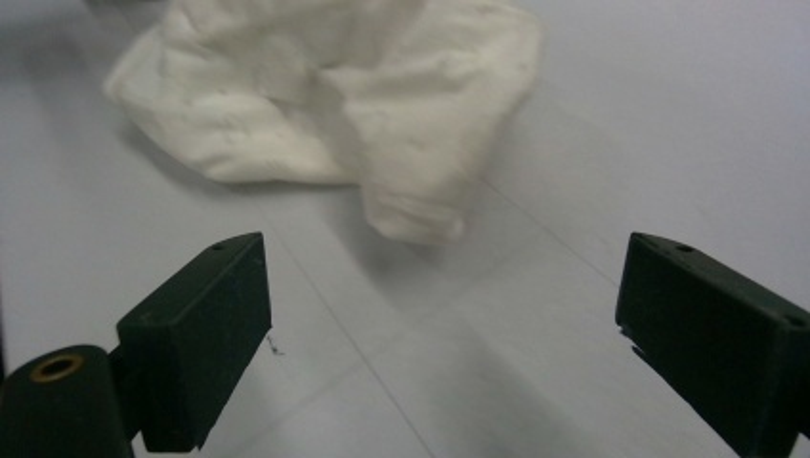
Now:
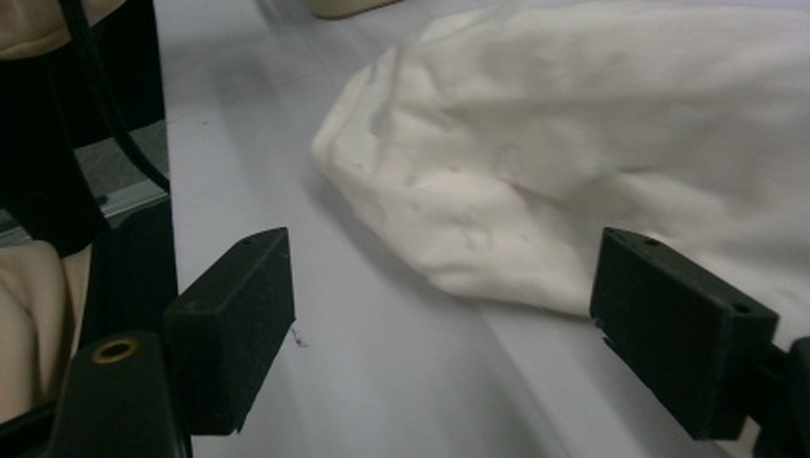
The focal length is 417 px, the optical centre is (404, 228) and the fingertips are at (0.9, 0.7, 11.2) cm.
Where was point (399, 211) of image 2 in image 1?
[175, 125]
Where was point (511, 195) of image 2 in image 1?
[268, 106]
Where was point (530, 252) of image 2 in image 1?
[283, 145]
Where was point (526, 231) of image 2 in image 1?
[281, 131]
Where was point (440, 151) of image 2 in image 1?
[207, 78]
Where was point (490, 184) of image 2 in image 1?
[251, 99]
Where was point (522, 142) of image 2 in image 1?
[264, 61]
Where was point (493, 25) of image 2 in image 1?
out of view
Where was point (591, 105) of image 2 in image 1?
[288, 20]
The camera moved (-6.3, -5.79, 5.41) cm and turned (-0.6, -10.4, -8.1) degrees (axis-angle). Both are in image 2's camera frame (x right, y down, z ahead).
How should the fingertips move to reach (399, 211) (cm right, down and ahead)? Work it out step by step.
Same point in image 1: (175, 125)
Lens distortion: small
Without the rotation = (175, 125) rotated by (0.6, 10.4, 8.1) degrees = (280, 104)
Disparity in x = 280 - 399 = -119 px
Pixels from centre = 280 - 404 = -124 px
Depth = (focal length * move right - pixels from centre * move ahead) / disparity = (417 * (-6.3) - (-124) * 5.41) / (-119) = (-2627.1 - (-670.84)) / (-119) = -1956.26 / (-119) = 16.4 cm
Right of the camera = (x - centre x) * depth / focal length = (399 - 404) * 16.4 / 417 = -0.2 cm
Down from the camera = (y - centre y) * depth / focal length = (211 - 228) * 16.4 / 417 = -0.7 cm
From the fingertips = (right, down, depth) - fingertips = (-0.2, -0.7, 16.4) - (0.9, 0.7, 11.2) = (-1.1, -1.4, 5.2) cm
Between the fingers? no
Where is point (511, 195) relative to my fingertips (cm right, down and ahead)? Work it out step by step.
Same point in image 1: (268, 106)
Lens distortion: small
Without the rotation = (268, 106) rotated by (0.6, 10.4, 8.1) degrees = (365, 94)
Disparity in x = 365 - 511 = -146 px
Pixels from centre = 365 - 404 = -39 px
Depth = (focal length * move right - pixels from centre * move ahead) / disparity = (417 * (-6.3) - (-39) * 5.41) / (-146) = (-2627.1 - (-210.99)) / (-146) = -2416.11 / (-146) = 16.5 cm
Right of the camera = (x - centre x) * depth / focal length = (511 - 404) * 16.5 / 417 = 4.2 cm
Down from the camera = (y - centre y) * depth / focal length = (195 - 228) * 16.5 / 417 = -1.3 cm
From the fingertips = (right, down, depth) - fingertips = (4.2, -1.3, 16.5) - (0.9, 0.7, 11.2) = (3.3, -2.0, 5.3) cm
Between the fingers? no
